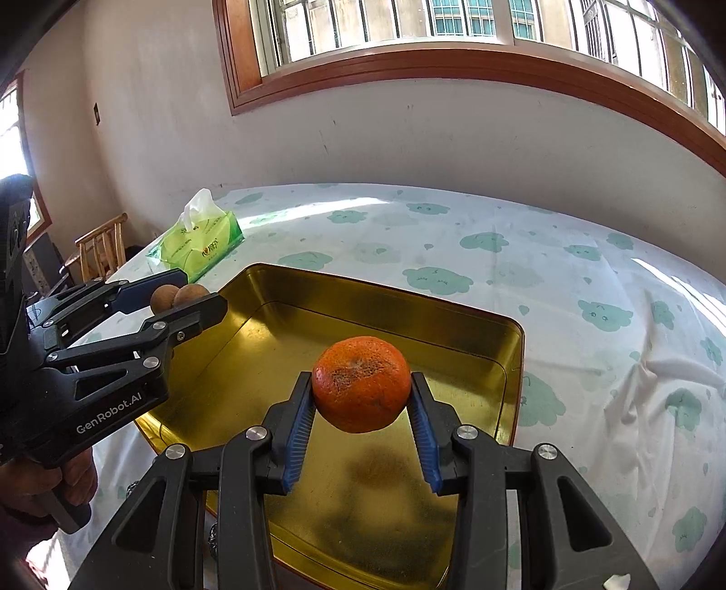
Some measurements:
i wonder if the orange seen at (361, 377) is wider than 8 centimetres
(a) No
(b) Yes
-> a
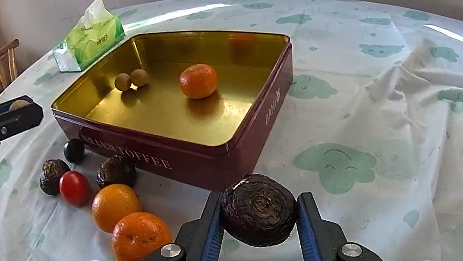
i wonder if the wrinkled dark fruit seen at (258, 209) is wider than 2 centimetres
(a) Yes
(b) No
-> a
